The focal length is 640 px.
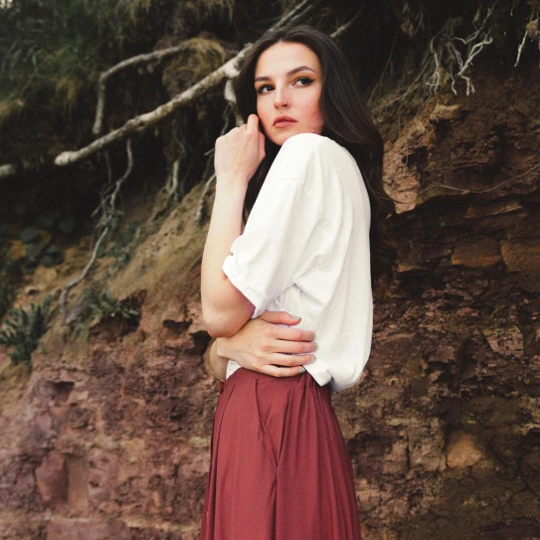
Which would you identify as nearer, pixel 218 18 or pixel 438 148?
pixel 438 148

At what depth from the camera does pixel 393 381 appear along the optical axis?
390 cm

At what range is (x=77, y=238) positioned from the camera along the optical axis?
21.4 ft

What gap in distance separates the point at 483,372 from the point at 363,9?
254 centimetres

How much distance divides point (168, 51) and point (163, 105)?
0.62 m

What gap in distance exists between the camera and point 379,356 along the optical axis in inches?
155

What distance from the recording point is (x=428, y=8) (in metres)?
3.94

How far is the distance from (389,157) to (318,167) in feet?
6.73

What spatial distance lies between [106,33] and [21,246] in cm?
224

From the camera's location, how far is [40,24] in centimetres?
644

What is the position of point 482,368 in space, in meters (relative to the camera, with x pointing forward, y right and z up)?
(3.74, 1.25, -0.58)

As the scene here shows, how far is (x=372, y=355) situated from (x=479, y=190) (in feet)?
3.86

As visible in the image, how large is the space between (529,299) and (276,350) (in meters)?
2.26

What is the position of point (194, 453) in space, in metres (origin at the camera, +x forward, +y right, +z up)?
(4.37, -0.51, -1.24)

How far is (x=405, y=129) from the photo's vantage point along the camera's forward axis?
12.8 feet

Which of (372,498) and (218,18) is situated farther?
(218,18)

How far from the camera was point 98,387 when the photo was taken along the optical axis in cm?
485

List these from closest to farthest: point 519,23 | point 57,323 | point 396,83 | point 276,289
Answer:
point 276,289, point 519,23, point 396,83, point 57,323

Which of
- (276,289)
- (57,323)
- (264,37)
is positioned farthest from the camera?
(57,323)

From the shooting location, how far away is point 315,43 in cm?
232

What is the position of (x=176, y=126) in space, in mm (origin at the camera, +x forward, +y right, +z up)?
(5614, -814, 1249)

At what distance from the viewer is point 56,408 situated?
16.3 feet

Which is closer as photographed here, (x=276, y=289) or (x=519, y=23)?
(x=276, y=289)
